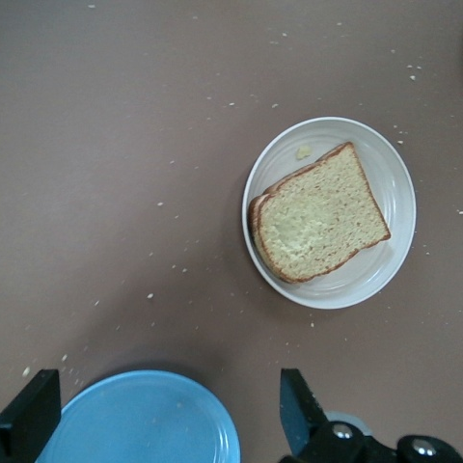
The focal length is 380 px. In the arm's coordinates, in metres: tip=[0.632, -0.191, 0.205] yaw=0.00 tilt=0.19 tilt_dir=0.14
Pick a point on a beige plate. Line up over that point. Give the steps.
Beige plate: at (385, 164)
Where the gripper would land: (145, 285)
Gap right in the picture ≈ 0.259 m
Gap up in the picture ≈ 0.119 m
Picture right, in the arm's axes = (cos(yaw), sin(yaw)) = (cos(0.00), sin(0.00)) = (1.000, 0.000)
Picture up, in the arm's axes = (-sin(yaw), cos(yaw)) = (0.000, 1.000)
Move = gap right × picture right + gap up × picture up = 0.259 × (1.000, 0.000) + 0.119 × (0.000, 1.000) = (0.259, 0.119) m
Goal = tip + move = (0.632, -0.191) + (0.259, 0.119) = (0.891, -0.072) m
Distance to move = √(0.259² + 0.119²) = 0.285 m
Lined up before the move (within 0.02 m)? 0.285 ≥ 0.02, so no
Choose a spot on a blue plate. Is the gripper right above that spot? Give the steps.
Blue plate: at (144, 420)
Where the gripper would land: (145, 285)
Gap right in the picture ≈ -0.006 m
Gap up in the picture ≈ -0.133 m
Picture right, in the arm's axes = (cos(yaw), sin(yaw)) = (cos(0.00), sin(0.00)) = (1.000, 0.000)
Picture up, in the arm's axes = (-sin(yaw), cos(yaw)) = (0.000, 1.000)
Move = gap right × picture right + gap up × picture up = -0.006 × (1.000, 0.000) + (-0.133) × (0.000, 1.000) = (-0.006, -0.133) m
Goal = tip + move = (0.632, -0.191) + (-0.006, -0.133) = (0.626, -0.324) m
Distance to move = √((-0.006)² + (-0.133)²) = 0.133 m
Lined up (within 0.02 m)? 0.133 ≥ 0.02, so no
